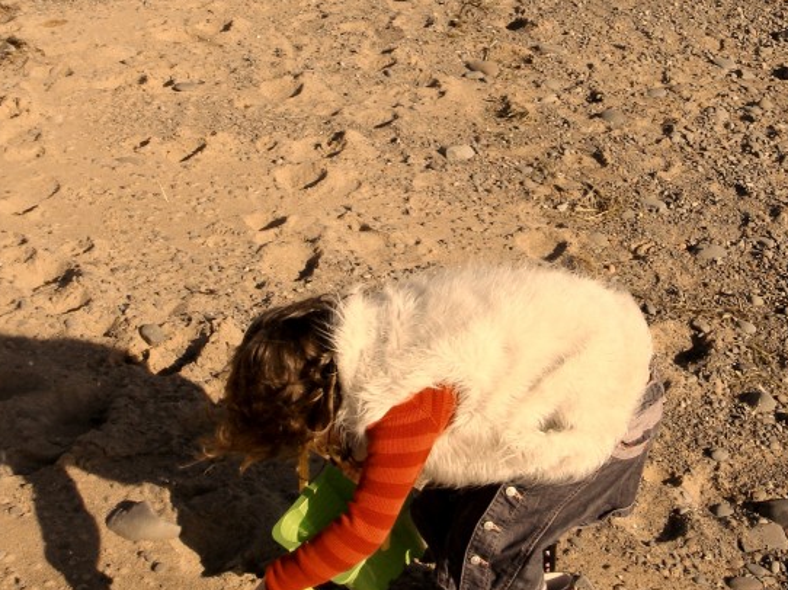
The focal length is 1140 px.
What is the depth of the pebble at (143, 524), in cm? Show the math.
Opposite edges: (122, 502), (176, 540)
Real span ≈ 14.9 cm
Span in the image = √((176 - 122)² + (540 - 502)²) = 66 px
Depth = focal length · real span / span in the image = 1140 · 14.9 / 66 = 257.4 cm
